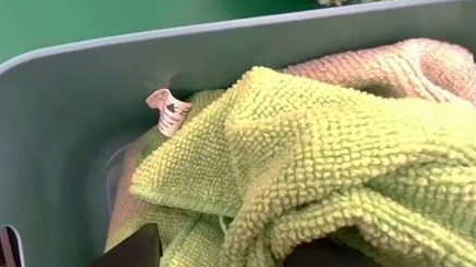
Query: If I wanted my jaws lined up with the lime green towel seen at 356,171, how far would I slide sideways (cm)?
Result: Around 2.9cm to the right.
